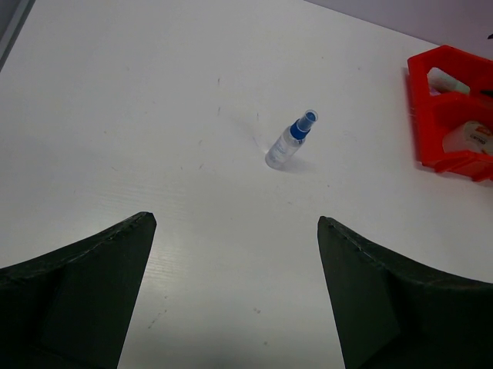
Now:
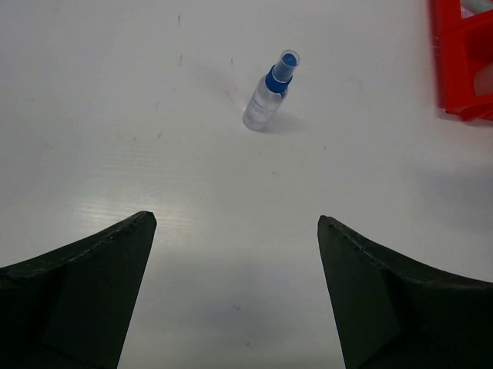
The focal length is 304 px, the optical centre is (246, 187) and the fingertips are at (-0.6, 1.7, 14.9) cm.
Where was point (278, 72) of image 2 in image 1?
[301, 124]
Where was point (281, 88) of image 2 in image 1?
[302, 136]
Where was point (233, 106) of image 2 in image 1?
[258, 149]
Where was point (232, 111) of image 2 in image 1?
[256, 152]
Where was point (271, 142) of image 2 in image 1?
[287, 179]
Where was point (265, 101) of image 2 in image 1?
[288, 145]
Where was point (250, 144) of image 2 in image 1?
[270, 179]
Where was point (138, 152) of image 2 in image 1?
[181, 180]
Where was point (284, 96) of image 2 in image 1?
[302, 143]
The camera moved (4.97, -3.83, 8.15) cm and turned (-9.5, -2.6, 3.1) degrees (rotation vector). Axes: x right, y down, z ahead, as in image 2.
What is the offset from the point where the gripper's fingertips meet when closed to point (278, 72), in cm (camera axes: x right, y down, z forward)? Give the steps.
In image 1: (301, 124)
Lens distortion: small
With the camera's turn undone = (301, 124) rotated by (9.5, 2.6, -3.1) degrees = (313, 65)
Shift in x = 313 - 278 = 35 px
Pixels from centre = 313 - 246 = 67 px
Depth = (focal length · move right - pixels from centre · move ahead) / shift = (304 · 4.97 - 67 · 8.15) / 35 = (1510.88 - 546.05) / 35 = 964.83 / 35 = 27.6 cm
Right of the camera = (x - centre x) · depth / focal length = (278 - 246) · 27.6 / 304 = 2.9 cm
Down from the camera = (y - centre y) · depth / focal length = (72 - 187) · 27.6 / 304 = -10.4 cm
Offset = (right, down, depth) - fingertips = (2.9, -10.4, 27.6) - (-0.6, 1.7, 14.9) = (3.5, -12.1, 12.7) cm
Would closing now pinch that exact spot? no
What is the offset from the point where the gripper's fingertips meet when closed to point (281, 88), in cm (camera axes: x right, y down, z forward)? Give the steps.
In image 1: (302, 136)
Lens distortion: small
With the camera's turn undone = (302, 136) rotated by (9.5, 2.6, -3.1) degrees = (315, 78)
Shift in x = 315 - 281 = 34 px
Pixels from centre = 315 - 246 = 69 px
Depth = (focal length · move right - pixels from centre · move ahead) / shift = (304 · 4.97 - 69 · 8.15) / 34 = (1510.88 - 562.35) / 34 = 948.53 / 34 = 27.9 cm
Right of the camera = (x - centre x) · depth / focal length = (281 - 246) · 27.9 / 304 = 3.2 cm
Down from the camera = (y - centre y) · depth / focal length = (88 - 187) · 27.9 / 304 = -9.1 cm
Offset = (right, down, depth) - fingertips = (3.2, -9.1, 27.9) - (-0.6, 1.7, 14.9) = (3.8, -10.8, 13.0) cm
Would closing now pinch that exact spot? no
